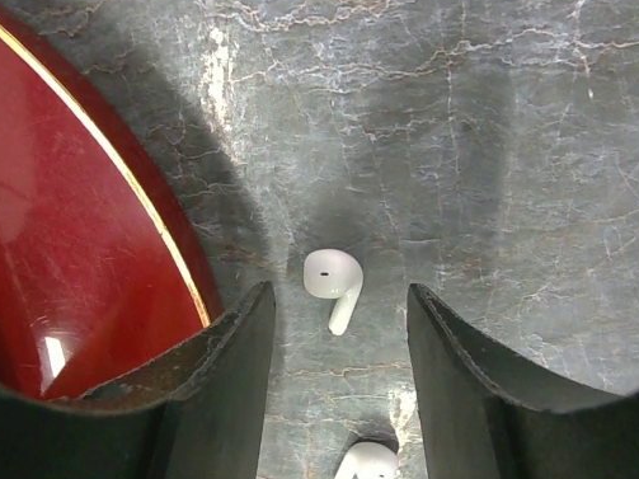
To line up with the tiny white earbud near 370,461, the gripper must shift right.
